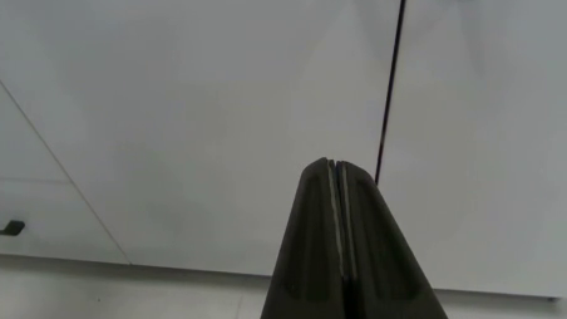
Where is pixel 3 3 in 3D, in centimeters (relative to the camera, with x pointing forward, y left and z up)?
(36.8, 23.5, 13.1)

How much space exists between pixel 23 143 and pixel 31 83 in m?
0.107

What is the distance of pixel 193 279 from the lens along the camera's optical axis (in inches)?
30.32

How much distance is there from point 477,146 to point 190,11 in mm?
320

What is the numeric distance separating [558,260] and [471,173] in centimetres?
26.8

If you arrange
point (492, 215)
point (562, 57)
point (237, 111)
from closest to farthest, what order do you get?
point (562, 57)
point (237, 111)
point (492, 215)

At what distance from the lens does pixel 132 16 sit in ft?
1.202

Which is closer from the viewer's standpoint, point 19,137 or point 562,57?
point 562,57

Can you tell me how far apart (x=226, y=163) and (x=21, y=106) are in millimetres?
223

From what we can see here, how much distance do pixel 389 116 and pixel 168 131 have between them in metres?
0.238

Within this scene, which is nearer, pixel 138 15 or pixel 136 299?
pixel 138 15

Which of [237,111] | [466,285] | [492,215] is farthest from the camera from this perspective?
[466,285]

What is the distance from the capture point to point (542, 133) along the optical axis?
1.368 feet

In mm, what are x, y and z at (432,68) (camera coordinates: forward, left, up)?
(374, -137, 82)

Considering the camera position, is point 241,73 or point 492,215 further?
point 492,215

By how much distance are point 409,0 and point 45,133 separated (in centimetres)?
41.3

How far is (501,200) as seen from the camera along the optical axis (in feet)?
1.647

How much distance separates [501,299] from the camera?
70.2 centimetres

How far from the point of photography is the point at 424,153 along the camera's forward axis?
0.455m

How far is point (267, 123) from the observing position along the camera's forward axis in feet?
1.450

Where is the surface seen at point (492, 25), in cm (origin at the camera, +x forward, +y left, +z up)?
(33.9, -17.4, 11.0)

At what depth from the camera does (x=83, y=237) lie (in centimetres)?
66.0

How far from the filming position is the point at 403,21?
34.6cm
